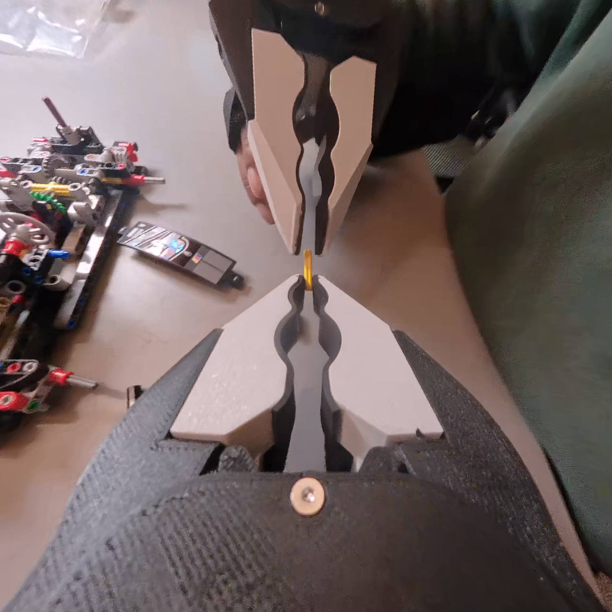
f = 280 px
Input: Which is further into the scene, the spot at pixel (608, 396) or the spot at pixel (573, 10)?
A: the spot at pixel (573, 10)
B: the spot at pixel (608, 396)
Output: A
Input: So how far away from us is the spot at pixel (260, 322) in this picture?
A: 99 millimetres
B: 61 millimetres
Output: A
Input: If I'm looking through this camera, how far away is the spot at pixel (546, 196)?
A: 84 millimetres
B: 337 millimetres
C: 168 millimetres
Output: C
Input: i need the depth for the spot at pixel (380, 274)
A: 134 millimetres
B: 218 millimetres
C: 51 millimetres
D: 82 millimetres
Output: B
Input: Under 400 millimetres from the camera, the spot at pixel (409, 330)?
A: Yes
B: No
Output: A
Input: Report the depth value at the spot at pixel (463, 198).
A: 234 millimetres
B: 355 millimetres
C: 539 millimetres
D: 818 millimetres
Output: A
